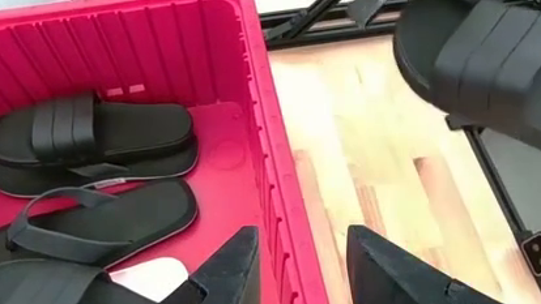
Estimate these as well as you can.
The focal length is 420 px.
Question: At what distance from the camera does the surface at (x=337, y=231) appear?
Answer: Roughly 21.9 in.

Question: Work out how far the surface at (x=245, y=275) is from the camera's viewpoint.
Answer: I'd estimate 2.9 in.

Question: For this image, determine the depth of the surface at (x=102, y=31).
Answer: Estimated at 20.0 in.

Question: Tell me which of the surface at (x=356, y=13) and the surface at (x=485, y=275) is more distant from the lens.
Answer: My answer is the surface at (x=485, y=275).

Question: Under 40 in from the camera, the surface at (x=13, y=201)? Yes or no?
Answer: yes

